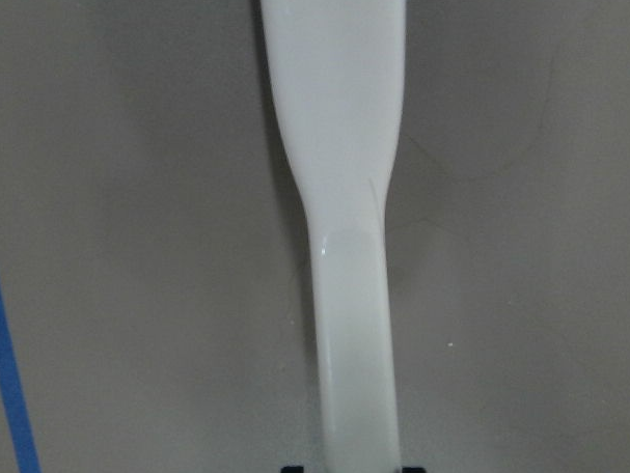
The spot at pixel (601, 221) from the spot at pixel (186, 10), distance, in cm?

Around 18.8 centimeters, point to point.

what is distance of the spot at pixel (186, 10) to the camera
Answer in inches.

Estimated at 7.0 inches.

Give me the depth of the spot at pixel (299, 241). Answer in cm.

About 20.2 centimeters from the camera.

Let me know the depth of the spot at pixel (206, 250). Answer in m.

The camera is 0.202 meters from the spot at pixel (206, 250).

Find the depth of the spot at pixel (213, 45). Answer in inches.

I'd say 7.1 inches.

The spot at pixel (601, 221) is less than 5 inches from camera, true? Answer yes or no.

No.

